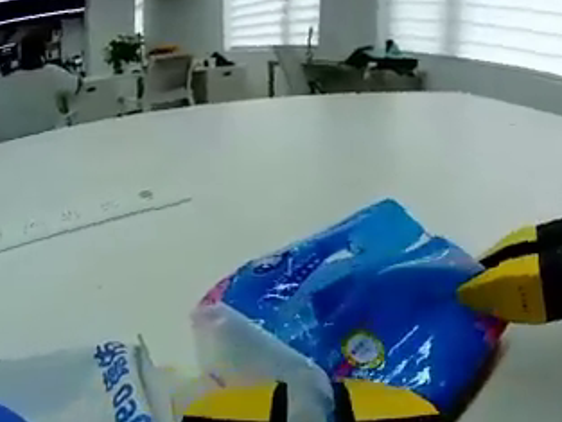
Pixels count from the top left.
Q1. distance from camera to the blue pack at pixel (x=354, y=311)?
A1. 146 mm

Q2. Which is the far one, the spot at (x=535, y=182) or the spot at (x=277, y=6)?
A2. the spot at (x=277, y=6)

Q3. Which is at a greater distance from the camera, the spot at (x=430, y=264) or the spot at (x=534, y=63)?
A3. the spot at (x=534, y=63)

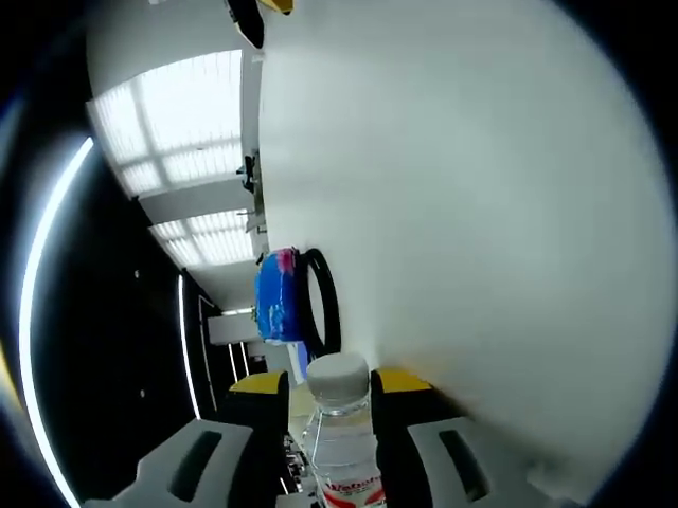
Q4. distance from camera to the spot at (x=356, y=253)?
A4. 141 mm

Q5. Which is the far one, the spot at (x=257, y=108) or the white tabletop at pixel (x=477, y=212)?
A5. the spot at (x=257, y=108)

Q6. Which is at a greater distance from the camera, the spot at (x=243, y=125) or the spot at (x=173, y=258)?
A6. the spot at (x=173, y=258)

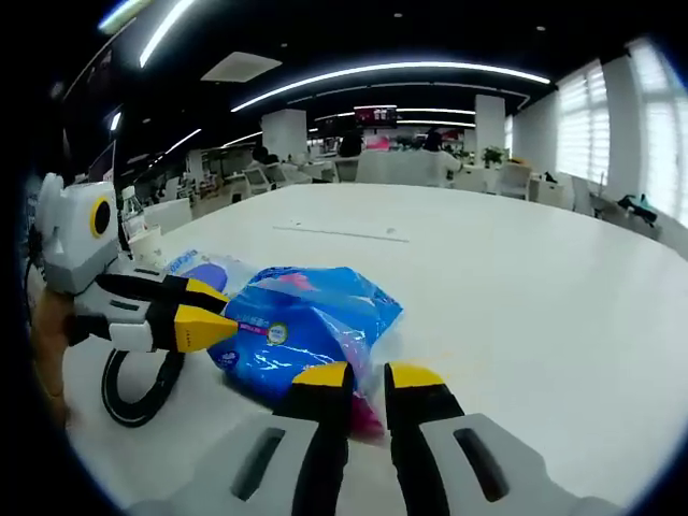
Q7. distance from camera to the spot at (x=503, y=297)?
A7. 223 mm

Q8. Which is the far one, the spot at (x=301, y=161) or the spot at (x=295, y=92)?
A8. the spot at (x=295, y=92)

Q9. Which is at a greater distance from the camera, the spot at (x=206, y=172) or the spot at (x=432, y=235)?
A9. the spot at (x=206, y=172)

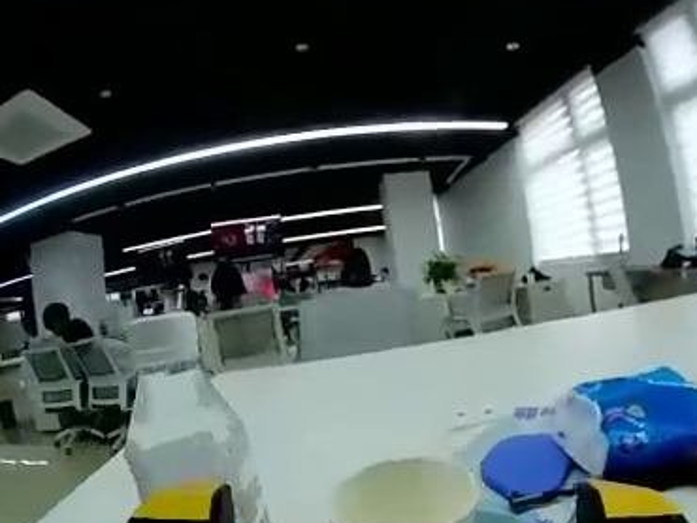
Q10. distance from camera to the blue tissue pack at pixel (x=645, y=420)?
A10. 221 mm

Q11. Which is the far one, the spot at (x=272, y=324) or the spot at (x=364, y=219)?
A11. the spot at (x=364, y=219)

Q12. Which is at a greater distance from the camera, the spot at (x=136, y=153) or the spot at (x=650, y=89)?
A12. the spot at (x=136, y=153)

